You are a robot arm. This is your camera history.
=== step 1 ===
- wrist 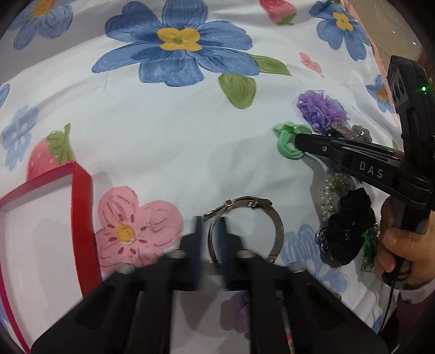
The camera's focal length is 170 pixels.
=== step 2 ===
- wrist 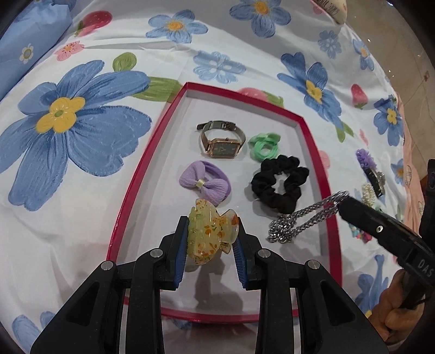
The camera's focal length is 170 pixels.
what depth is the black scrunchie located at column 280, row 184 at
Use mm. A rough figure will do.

That's 185 mm.

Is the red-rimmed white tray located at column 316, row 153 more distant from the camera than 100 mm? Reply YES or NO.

YES

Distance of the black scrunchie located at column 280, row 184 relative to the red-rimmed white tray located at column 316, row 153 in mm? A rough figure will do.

roughly 89 mm

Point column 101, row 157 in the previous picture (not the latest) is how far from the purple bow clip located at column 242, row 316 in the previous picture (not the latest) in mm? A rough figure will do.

The distance is about 179 mm.

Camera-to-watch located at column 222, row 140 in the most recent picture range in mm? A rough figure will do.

It's roughly 183 mm from the lens.

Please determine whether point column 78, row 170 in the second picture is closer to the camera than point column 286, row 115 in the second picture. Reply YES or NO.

YES

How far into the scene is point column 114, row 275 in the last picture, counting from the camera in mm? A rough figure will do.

Maybe 60 mm.

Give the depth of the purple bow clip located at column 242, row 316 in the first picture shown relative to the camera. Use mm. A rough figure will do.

It's roughly 95 mm from the lens.

